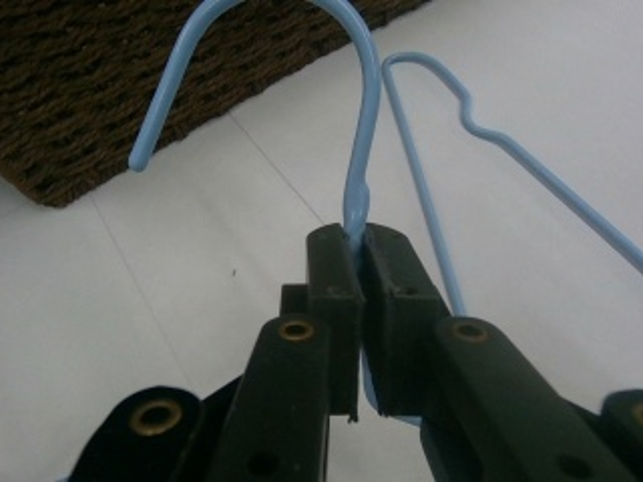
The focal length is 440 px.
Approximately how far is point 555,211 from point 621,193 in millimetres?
34

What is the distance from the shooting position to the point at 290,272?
0.207m

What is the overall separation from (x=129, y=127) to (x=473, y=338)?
0.213 metres

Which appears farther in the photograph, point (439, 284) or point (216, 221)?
point (216, 221)

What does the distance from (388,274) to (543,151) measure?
0.187 m

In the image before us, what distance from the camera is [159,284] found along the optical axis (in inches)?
8.25

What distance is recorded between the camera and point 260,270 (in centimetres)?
20.9

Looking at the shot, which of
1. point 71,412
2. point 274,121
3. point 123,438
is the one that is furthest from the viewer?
point 274,121

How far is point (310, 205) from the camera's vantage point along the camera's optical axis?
0.224 m

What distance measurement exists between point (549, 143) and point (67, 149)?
24.6cm

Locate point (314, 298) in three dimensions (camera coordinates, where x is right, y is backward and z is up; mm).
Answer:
(-1, -76, -10)

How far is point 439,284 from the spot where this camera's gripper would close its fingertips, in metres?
0.099

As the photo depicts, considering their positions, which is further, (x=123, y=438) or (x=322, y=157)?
(x=322, y=157)

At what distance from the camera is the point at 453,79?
255mm

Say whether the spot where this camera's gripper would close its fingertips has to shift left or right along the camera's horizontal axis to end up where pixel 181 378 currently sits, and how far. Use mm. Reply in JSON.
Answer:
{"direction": "left", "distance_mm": 67}

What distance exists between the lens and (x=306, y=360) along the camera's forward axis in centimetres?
6.2

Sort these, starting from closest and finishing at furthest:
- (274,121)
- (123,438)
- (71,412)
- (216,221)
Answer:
(123,438) < (71,412) < (216,221) < (274,121)

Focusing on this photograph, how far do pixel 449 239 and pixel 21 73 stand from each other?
200 millimetres

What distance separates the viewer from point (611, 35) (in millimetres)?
264

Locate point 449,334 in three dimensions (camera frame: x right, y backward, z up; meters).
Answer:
(0.020, -0.069, -0.015)

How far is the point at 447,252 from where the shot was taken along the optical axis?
20.5cm

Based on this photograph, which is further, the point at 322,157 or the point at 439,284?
the point at 322,157

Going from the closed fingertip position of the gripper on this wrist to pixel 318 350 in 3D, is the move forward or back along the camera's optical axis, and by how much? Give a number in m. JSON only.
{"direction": "back", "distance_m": 0.048}

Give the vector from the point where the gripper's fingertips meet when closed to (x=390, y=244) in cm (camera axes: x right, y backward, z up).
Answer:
(0.8, 1.8, 0.6)

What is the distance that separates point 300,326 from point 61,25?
0.575 feet

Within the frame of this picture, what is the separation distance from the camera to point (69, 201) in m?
0.234

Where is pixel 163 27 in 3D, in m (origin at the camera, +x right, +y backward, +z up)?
(-0.074, -0.201, 0.100)
